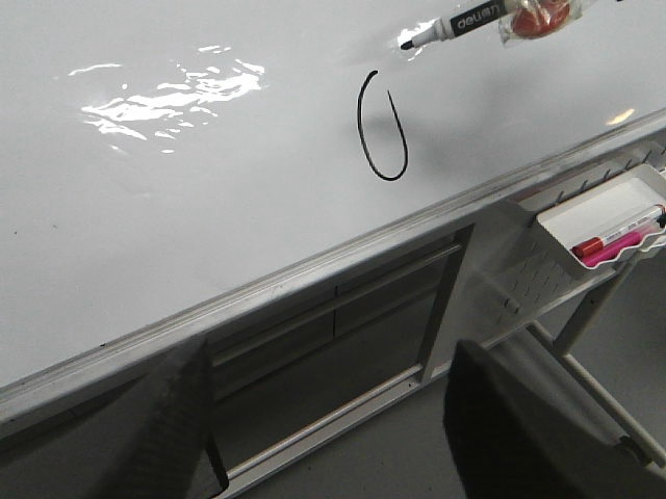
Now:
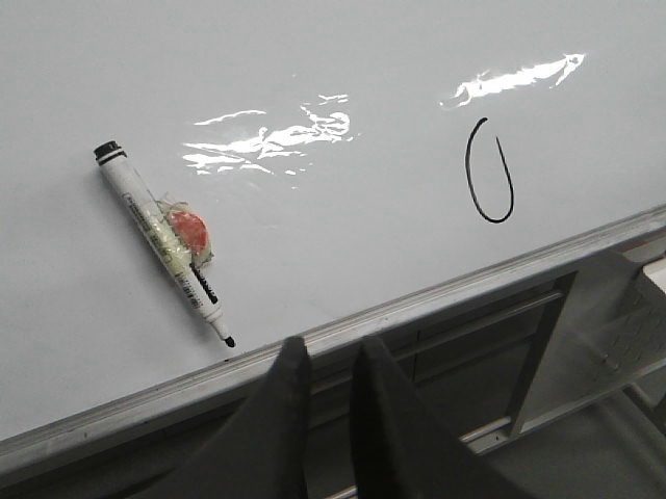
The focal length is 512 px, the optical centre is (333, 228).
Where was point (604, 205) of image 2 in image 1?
[496, 158]
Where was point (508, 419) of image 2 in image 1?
[419, 366]
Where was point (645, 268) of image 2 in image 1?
[538, 217]
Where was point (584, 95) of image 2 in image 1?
[475, 45]
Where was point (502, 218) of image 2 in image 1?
[396, 176]
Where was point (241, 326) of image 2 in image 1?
[117, 307]
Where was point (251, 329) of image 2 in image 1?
[129, 309]
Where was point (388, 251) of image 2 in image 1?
[280, 215]
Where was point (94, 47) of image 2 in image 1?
out of view
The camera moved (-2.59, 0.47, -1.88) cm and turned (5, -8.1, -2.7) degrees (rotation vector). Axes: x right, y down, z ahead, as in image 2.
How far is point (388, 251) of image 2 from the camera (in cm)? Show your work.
Same point in image 1: (280, 215)
Lens distortion: small
With the camera's turn undone = (280, 215) rotated by (-5, 8.1, 2.7) degrees = (352, 259)
Disparity in x = 352 − 388 = -36 px
Pixels from centre = 352 − 333 = 19 px
Depth = (focal length × move right − pixels from centre × move ahead) ÷ disparity = (512 × (-2.59) − 19 × (-1.88)) ÷ (-36) = (-1326.08 − (-35.72)) ÷ (-36) = -1290.36 ÷ (-36) = 35.8 cm
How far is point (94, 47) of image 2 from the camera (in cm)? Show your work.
Same point in image 1: out of view, so can't triangulate
Depth by eye ≈ 28.9 cm
